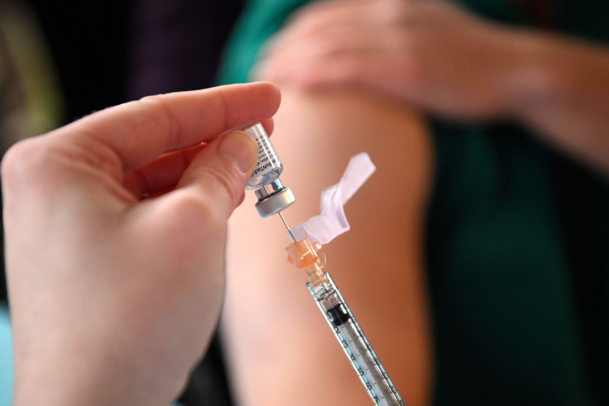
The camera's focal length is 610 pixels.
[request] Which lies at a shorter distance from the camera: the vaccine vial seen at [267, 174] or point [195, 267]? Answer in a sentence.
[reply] That's point [195, 267].
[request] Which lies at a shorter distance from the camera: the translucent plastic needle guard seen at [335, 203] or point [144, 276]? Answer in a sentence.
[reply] That's point [144, 276].
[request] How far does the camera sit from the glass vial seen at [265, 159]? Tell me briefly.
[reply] 7.9 inches, roughly.
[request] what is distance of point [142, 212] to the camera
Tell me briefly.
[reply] About 7.0 inches.
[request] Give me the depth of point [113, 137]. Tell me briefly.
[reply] 7.4 inches or so.
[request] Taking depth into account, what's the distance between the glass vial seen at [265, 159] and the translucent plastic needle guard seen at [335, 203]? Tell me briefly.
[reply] About 1.1 inches.
